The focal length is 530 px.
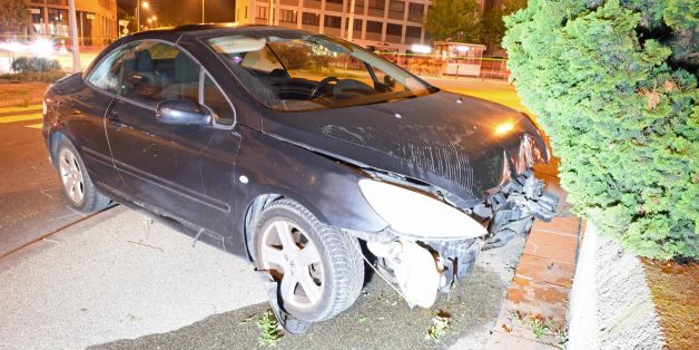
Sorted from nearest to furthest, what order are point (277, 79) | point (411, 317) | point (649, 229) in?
point (649, 229) < point (411, 317) < point (277, 79)

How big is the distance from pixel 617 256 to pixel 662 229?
30 cm

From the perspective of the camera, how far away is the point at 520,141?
138 inches

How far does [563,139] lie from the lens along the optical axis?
11.3 feet

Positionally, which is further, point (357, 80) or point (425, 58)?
point (425, 58)

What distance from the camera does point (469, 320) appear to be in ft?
10.5

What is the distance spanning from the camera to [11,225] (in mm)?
4560

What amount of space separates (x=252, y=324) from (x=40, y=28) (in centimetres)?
7172

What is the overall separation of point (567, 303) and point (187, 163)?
2.55m

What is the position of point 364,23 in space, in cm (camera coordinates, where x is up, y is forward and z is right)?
(1864, 6500, 186)

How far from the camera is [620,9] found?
9.71 feet

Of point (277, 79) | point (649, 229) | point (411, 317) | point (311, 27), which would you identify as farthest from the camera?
point (311, 27)

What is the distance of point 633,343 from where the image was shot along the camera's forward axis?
2032mm

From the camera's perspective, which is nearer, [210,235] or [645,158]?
[645,158]

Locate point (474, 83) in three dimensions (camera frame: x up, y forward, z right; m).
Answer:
(4.61, 26.33, 6.28)

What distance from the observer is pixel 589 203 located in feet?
10.4

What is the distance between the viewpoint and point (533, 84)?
3845mm

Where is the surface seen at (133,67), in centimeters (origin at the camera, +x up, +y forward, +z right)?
(84, 414, -169)

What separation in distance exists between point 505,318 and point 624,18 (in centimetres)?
181

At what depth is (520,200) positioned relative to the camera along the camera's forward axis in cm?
347

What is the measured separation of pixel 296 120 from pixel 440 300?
147 centimetres

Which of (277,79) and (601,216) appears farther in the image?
(277,79)

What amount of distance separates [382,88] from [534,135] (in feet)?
4.00
